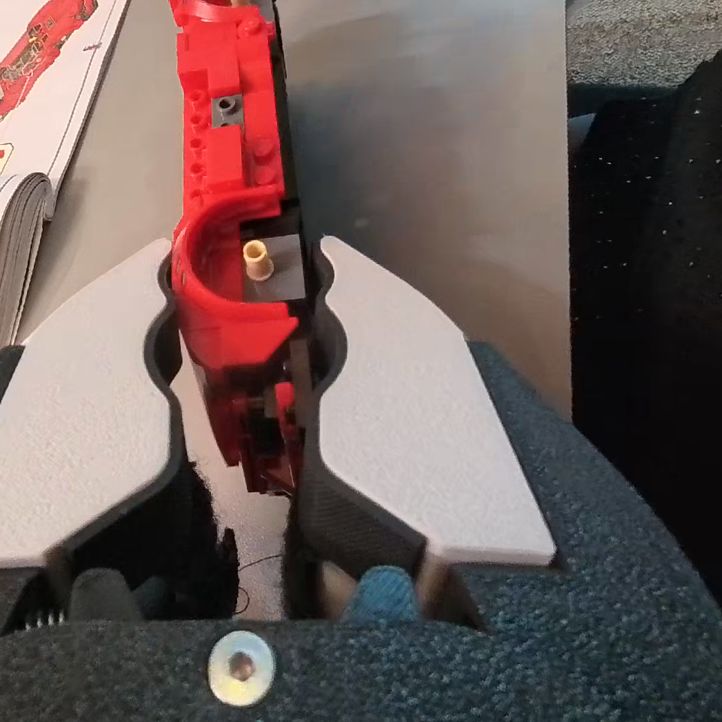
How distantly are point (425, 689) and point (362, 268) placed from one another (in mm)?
75

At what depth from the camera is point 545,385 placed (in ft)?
0.524

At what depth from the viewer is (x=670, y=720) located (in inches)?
2.41

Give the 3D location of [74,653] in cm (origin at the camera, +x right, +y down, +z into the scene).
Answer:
(-2.7, 2.7, 5.1)

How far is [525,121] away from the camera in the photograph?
7.35 inches

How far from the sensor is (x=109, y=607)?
57 mm

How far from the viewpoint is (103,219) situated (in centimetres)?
20.3

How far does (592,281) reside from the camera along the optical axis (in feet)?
0.625

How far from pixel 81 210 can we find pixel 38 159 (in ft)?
0.140

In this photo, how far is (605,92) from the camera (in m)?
0.431

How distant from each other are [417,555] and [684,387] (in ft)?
0.395

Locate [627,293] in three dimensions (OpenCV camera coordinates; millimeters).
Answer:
(75, -22, 183)

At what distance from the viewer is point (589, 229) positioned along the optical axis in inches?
8.21

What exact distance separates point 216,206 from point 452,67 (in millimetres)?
132

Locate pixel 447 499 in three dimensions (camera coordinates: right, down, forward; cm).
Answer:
(0.9, 1.6, 7.5)

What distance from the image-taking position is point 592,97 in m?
0.425
